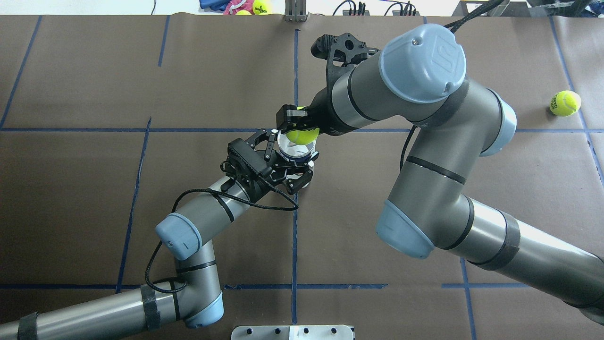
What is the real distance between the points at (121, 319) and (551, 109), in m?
1.133
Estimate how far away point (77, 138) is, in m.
0.885
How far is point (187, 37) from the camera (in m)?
1.000
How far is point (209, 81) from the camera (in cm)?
94.6
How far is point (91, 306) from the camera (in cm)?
54.2
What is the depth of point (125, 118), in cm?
90.3
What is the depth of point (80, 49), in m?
0.981
